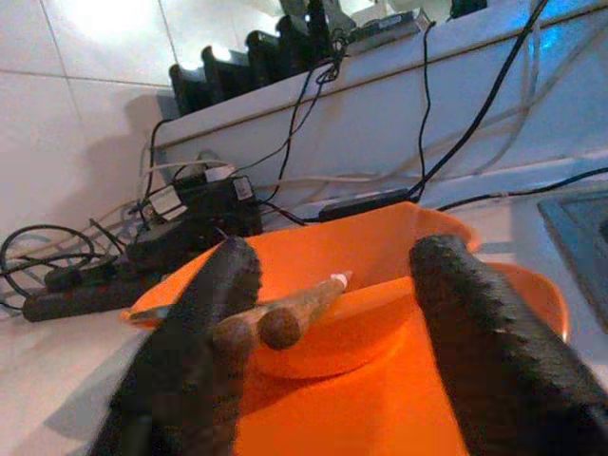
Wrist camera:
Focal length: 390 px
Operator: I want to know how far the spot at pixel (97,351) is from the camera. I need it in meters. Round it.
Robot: 0.33 meters
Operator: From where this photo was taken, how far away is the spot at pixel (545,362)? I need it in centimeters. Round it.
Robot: 6 centimeters
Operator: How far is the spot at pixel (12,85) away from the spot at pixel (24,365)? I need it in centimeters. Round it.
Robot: 43 centimeters
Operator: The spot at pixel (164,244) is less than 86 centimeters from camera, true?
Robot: Yes
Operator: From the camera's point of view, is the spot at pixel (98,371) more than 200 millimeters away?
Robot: Yes
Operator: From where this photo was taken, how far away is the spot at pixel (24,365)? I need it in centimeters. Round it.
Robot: 34 centimeters
